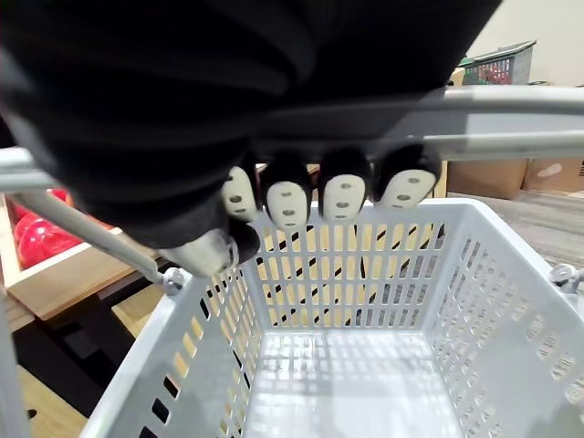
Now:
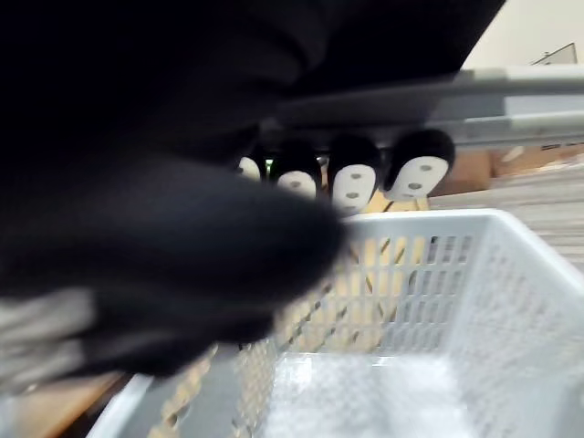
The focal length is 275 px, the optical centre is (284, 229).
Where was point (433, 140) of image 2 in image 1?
moved
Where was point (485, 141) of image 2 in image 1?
moved
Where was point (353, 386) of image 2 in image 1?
[310, 344]
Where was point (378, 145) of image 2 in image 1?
moved
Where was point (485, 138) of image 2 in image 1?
moved
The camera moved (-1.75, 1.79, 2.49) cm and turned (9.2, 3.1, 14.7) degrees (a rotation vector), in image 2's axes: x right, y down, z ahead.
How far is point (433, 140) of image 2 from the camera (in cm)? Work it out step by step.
In image 1: it moved, so can't triangulate
Depth by eye ≈ 8.0 cm
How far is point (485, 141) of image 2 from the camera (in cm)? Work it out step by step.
In image 1: it moved, so can't triangulate
Depth by eye ≈ 8.3 cm
